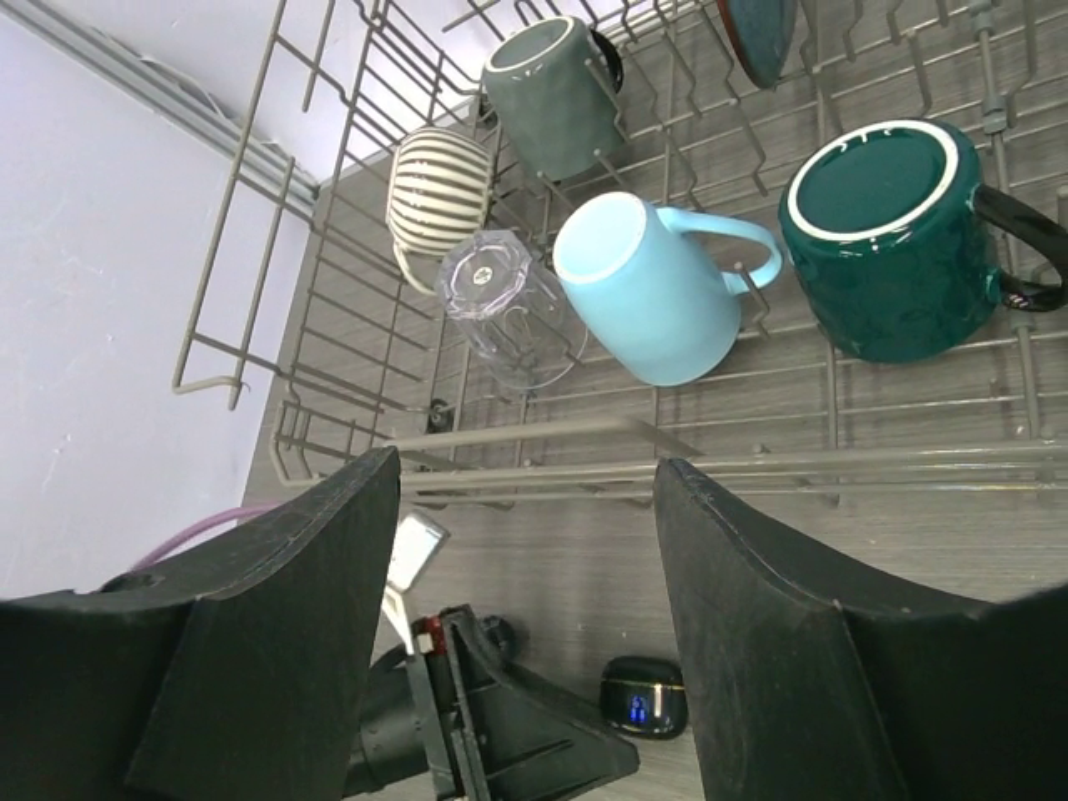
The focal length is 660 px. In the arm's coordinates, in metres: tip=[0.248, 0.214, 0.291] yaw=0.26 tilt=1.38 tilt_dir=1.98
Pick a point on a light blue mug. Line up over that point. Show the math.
Light blue mug: at (643, 284)
Spot straight below the gripper: (848, 615)
Gap right in the picture ≈ -0.037 m
Gap up in the picture ≈ 0.152 m
Picture right, in the arm's axes = (cos(yaw), sin(yaw)) = (cos(0.26), sin(0.26)) = (0.966, 0.257)
Picture up, in the arm's axes = (-sin(yaw), cos(yaw)) = (-0.257, 0.966)
Move = gap right · picture right + gap up · picture up = -0.037 · (0.966, 0.257) + 0.152 · (-0.257, 0.966) = (-0.075, 0.137) m
Goal = tip + move = (0.248, 0.214) + (-0.075, 0.137) = (0.173, 0.351) m
Length of the move = √((-0.075)² + 0.137²) = 0.156 m
Lined up already (within 0.02 m)? 0.156 ≥ 0.02, so no
